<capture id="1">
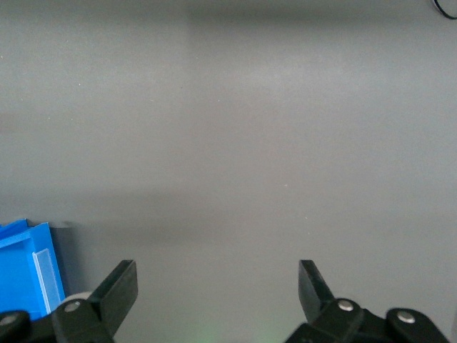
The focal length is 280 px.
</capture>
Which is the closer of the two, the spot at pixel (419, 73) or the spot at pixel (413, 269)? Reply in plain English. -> Should be the spot at pixel (419, 73).
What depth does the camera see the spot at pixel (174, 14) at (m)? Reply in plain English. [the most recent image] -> Somewhere near 0.508 m.
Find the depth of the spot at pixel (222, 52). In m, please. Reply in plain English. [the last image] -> Around 0.523 m.
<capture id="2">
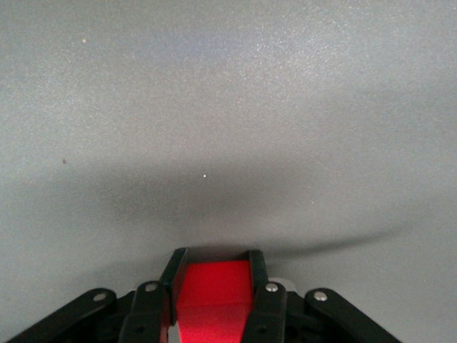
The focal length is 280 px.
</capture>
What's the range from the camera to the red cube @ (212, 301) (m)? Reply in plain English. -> The camera is 0.125 m from the red cube @ (212, 301).
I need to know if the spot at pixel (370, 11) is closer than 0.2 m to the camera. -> Yes
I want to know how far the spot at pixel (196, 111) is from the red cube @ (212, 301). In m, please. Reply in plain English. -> Estimated: 0.090 m.
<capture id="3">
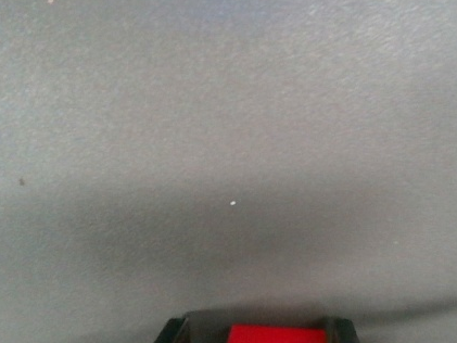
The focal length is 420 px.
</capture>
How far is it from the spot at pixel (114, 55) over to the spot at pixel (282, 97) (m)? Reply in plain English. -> I'd say 0.056 m.
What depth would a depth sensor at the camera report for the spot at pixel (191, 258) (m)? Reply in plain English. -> Its depth is about 0.150 m.
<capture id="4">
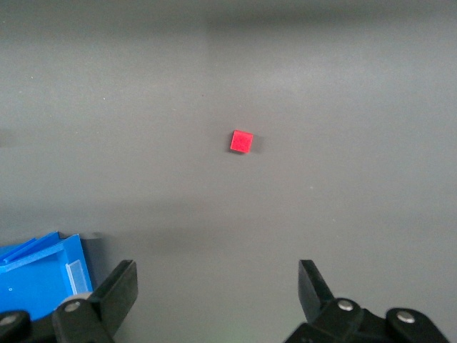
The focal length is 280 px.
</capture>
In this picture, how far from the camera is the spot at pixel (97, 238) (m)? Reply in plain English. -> Somewhere near 0.601 m.
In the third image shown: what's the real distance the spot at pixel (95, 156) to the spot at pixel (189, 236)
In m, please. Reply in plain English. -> I'd say 0.042 m.
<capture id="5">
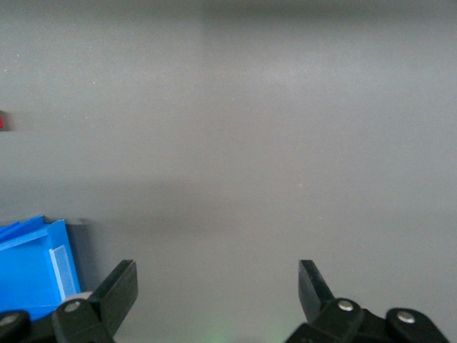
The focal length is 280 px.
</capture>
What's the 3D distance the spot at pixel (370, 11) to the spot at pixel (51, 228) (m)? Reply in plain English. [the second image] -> Estimated: 0.195 m.
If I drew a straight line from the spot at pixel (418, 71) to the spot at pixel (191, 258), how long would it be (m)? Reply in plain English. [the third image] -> Straight line: 0.100 m.
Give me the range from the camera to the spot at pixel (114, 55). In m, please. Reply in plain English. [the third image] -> Estimated at 0.144 m.
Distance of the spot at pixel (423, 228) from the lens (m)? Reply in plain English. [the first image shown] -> It's roughly 0.601 m from the lens.
